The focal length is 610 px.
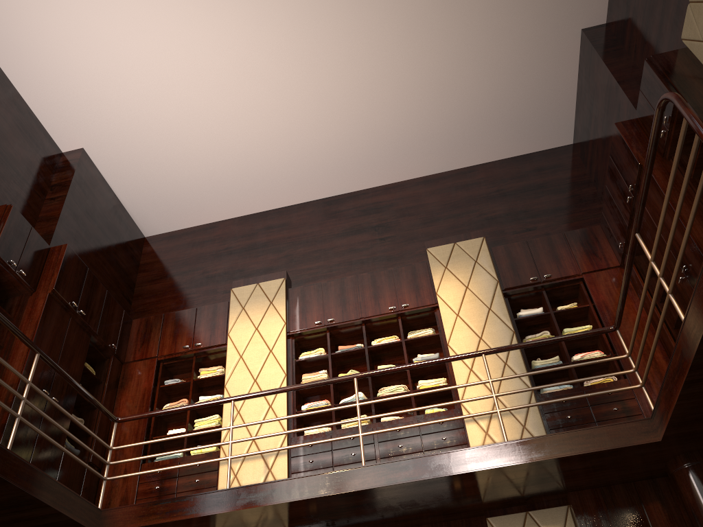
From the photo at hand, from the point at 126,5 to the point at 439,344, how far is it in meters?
4.30

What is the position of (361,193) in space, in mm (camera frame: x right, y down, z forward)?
(123, -869, 7519)

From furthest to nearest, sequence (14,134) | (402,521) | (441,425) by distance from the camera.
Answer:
(14,134)
(441,425)
(402,521)

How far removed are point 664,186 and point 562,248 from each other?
4.86ft

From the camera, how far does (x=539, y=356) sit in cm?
558

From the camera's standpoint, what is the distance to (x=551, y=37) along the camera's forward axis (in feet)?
20.4

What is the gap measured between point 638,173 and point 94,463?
5.17 metres

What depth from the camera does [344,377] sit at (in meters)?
4.62

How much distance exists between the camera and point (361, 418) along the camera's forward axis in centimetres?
438

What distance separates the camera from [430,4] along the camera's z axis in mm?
5856

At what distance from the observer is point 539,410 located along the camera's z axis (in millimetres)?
4881

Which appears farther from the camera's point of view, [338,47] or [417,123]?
[417,123]

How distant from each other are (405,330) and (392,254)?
1038mm

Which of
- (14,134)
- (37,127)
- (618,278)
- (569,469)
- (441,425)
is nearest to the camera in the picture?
(569,469)

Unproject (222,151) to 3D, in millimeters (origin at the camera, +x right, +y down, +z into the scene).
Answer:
(-1479, -1275, 6958)

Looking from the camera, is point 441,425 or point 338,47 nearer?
point 441,425

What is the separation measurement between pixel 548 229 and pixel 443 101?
180cm

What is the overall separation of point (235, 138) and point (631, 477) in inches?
200

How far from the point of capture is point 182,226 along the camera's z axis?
7.78 meters

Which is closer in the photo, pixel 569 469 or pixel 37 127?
pixel 569 469

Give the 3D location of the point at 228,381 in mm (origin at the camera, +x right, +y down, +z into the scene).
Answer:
(-1152, 1107, 5690)

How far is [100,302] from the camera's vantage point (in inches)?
234

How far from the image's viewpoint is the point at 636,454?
155 inches
